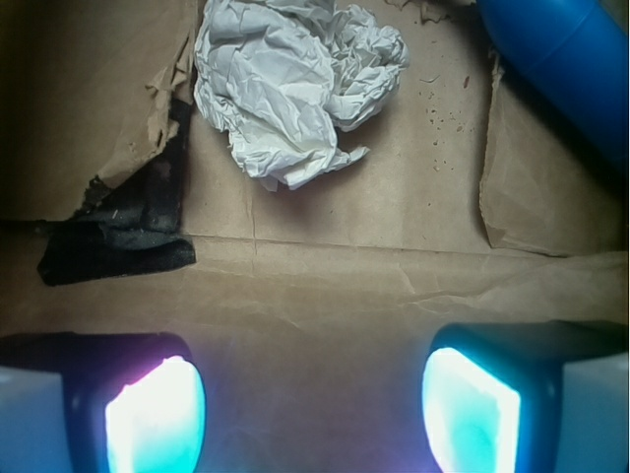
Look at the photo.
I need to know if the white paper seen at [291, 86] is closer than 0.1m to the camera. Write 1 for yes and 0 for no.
1

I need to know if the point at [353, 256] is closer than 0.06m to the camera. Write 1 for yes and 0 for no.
0

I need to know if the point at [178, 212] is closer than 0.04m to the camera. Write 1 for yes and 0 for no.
0

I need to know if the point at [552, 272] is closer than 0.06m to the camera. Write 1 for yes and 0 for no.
0

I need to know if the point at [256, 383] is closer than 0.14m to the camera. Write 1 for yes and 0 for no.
1

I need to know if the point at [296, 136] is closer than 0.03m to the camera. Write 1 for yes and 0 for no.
0

